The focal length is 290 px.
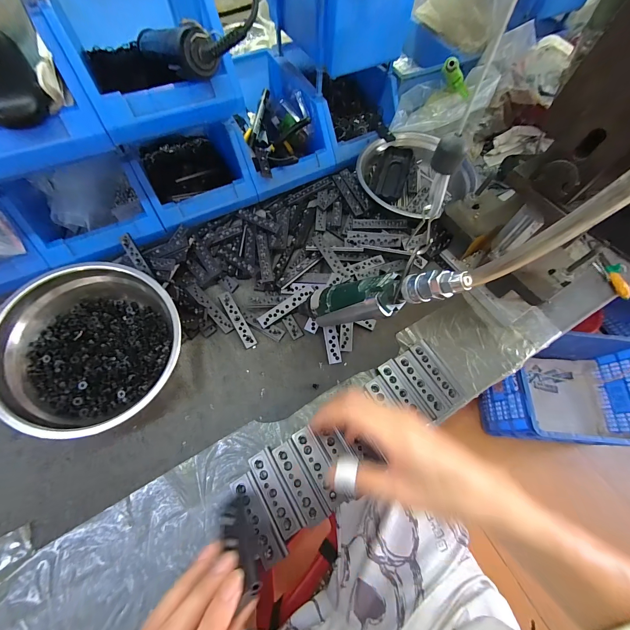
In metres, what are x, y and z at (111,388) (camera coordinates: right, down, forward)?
(-0.248, 0.090, 0.349)

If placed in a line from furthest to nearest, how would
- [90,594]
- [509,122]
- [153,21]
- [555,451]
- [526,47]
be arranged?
[555,451], [509,122], [526,47], [153,21], [90,594]

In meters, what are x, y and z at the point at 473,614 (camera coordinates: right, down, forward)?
(0.203, 0.384, 0.367)

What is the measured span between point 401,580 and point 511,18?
3.287ft

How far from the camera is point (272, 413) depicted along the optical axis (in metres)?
0.362

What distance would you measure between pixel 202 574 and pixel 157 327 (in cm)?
27.2

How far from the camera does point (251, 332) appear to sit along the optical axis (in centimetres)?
40.1

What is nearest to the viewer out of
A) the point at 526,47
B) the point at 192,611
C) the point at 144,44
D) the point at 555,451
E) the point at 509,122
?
the point at 192,611

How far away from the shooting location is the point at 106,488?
0.319 m

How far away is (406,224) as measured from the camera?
0.467 m

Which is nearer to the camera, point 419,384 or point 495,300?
point 419,384

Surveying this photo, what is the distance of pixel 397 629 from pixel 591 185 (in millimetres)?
564

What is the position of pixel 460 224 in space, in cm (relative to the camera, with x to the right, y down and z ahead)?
(21.0, -13.1, 41.4)

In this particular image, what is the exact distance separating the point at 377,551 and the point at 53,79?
0.699 meters

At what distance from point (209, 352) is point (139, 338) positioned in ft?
0.300

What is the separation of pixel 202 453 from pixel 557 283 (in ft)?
1.624

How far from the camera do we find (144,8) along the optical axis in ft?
1.295

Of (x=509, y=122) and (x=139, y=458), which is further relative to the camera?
(x=509, y=122)

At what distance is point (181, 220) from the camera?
0.436 metres

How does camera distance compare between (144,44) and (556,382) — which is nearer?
(144,44)

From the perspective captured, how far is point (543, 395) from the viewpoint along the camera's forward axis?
1.209 metres

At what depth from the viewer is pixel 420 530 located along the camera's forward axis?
17.67 inches

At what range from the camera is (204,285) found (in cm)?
42.6
